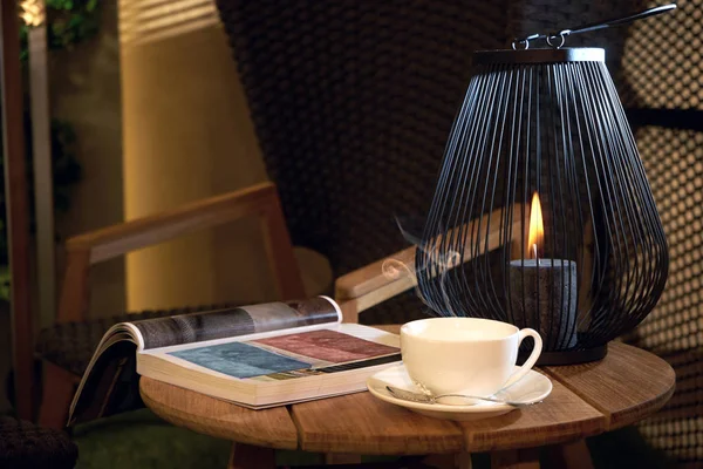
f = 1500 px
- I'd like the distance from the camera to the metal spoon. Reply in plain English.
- The image puts the metal spoon at a depth of 117 cm.
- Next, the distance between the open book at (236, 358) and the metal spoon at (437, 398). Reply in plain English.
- The actual distance between the open book at (236, 358) and the metal spoon at (437, 398) is close to 19 cm.
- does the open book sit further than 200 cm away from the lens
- No
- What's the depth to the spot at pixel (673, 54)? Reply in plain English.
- The distance from the camera to the spot at pixel (673, 54) is 188 cm.
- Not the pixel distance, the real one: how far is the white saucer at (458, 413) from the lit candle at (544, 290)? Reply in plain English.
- A straight line from the white saucer at (458, 413) to the lit candle at (544, 290) would be 21 cm long.
